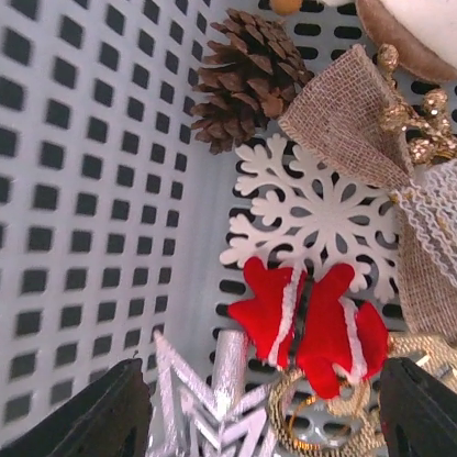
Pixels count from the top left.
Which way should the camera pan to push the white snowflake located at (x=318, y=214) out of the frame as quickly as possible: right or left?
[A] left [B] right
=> [A] left
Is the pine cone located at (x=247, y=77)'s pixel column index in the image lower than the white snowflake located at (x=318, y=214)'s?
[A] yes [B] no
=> [A] yes
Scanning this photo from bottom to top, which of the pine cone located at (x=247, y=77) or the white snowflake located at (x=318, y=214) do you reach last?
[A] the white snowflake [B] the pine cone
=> [B] the pine cone
